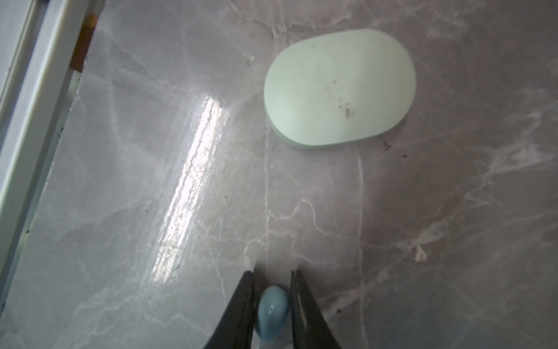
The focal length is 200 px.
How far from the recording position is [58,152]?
10.5 centimetres

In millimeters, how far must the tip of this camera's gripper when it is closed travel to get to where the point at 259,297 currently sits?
14

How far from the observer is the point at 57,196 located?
0.105 m

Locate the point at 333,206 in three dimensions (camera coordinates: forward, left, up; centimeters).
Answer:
(9.9, -3.1, -1.8)

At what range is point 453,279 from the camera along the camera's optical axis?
97 mm

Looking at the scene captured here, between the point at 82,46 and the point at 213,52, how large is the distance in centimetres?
8.6

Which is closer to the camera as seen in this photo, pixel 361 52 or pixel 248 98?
pixel 361 52

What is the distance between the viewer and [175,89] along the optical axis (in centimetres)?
10.3

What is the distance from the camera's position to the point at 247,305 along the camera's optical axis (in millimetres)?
72

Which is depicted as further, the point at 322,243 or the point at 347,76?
the point at 322,243

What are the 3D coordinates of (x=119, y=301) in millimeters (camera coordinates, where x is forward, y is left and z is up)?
(103, 81, -65)

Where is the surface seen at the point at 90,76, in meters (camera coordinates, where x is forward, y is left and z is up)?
(0.105, 0.098, 0.046)

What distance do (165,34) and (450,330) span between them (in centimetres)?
20.3

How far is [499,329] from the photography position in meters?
0.096

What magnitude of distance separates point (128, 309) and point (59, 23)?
15.0 cm

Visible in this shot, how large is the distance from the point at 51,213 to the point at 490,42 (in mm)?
242

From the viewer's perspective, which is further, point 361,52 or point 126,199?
point 126,199

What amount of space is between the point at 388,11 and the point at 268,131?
83 mm

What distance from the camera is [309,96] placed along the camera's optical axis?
7.5 centimetres

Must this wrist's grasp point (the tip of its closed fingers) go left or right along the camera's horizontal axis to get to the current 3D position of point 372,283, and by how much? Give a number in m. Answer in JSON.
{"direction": "right", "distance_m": 0.051}

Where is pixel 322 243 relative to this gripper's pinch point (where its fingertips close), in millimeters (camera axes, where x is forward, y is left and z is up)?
(5, -26, 15)

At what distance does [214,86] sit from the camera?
102 mm

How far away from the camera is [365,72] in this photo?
7.4 cm

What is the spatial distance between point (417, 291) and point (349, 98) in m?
0.096

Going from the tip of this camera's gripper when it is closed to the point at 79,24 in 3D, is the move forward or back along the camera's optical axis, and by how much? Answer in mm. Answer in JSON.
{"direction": "forward", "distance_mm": 20}
